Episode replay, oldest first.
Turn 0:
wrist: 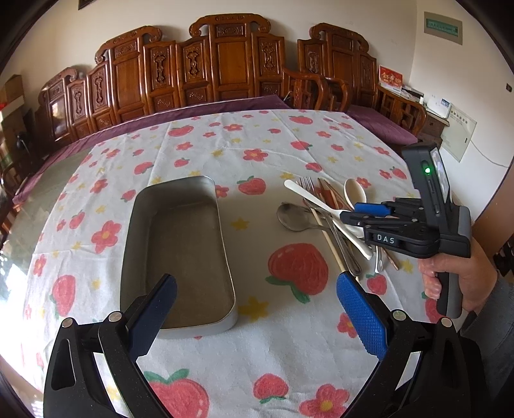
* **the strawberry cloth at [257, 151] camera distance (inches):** 16.9
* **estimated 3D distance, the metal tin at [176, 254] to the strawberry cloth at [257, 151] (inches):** 11.4
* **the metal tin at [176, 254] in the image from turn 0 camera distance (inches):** 9.9
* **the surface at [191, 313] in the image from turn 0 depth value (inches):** 8.0
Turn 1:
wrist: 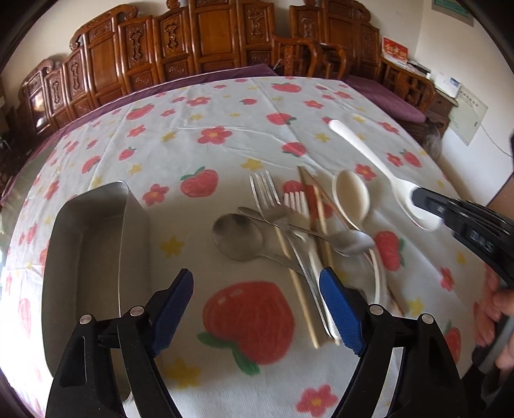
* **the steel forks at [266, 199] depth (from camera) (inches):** 8.8
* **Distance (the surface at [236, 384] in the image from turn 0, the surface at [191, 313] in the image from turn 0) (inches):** 3.9
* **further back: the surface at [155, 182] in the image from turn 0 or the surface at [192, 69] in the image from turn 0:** surface at [192, 69] in the image from turn 0
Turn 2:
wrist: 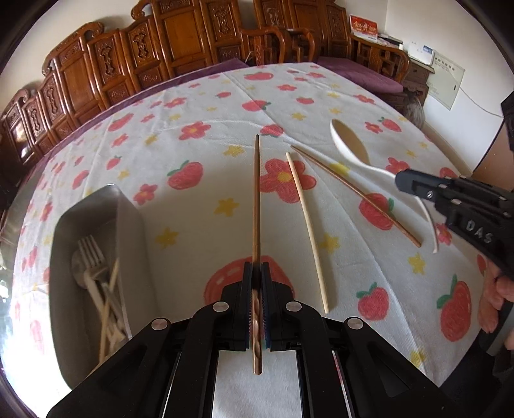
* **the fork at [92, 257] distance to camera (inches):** 6.7
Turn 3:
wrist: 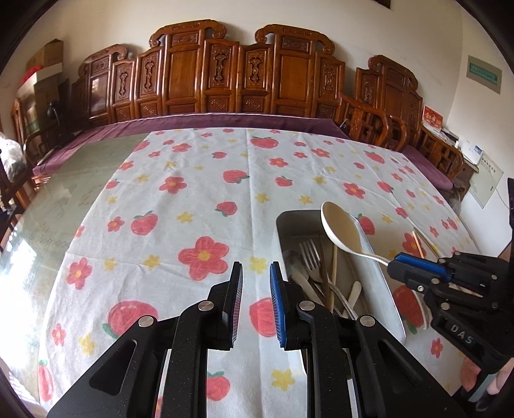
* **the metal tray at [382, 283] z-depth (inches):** 7.5
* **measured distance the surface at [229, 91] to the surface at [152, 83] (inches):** 21.4
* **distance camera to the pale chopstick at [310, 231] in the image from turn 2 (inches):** 7.4
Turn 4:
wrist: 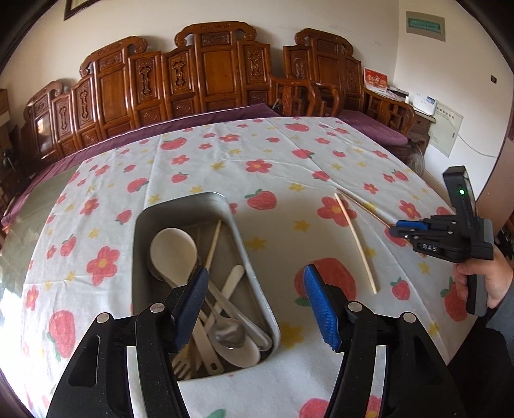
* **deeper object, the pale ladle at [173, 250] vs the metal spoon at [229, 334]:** pale ladle
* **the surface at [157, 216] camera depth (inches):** 9.6
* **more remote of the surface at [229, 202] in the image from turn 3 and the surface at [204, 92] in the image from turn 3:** surface at [204, 92] in the image from turn 3
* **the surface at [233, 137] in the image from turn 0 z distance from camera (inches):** 18.9
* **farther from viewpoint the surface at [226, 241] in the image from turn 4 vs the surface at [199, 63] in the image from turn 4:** surface at [199, 63] in the image from turn 4
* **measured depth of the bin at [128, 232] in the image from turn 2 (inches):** 6.2
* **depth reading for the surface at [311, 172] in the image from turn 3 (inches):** 17.0
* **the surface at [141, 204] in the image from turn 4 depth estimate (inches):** 12.5
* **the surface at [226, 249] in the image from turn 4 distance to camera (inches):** 10.0
